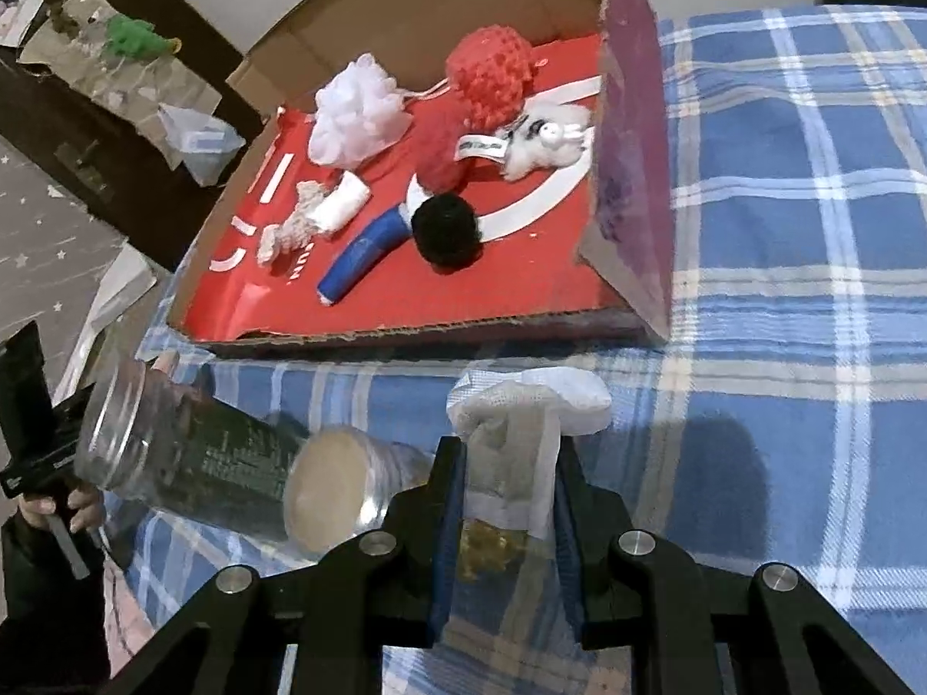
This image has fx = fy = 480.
To fit around the black yarn ball at (x=444, y=227), the fingers should spread 33 mm.
The estimated depth of the blue roll at (x=389, y=230) from the camera is 269 mm.
Out of the red sponge at (x=491, y=67) and the white cloth at (x=512, y=421), closest to the camera is the white cloth.
